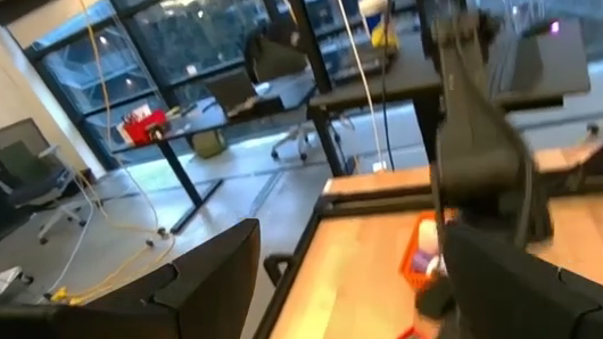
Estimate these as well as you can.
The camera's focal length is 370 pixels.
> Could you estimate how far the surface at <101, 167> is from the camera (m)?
That's 5.117 m.
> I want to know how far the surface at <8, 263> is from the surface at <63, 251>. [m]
approx 0.708 m
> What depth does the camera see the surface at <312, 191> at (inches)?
I'd estimate 112.2 in.
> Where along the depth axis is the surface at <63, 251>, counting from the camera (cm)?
I'd estimate 348.1 cm.
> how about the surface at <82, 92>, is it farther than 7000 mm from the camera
No
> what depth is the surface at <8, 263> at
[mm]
Looks like 3691 mm.
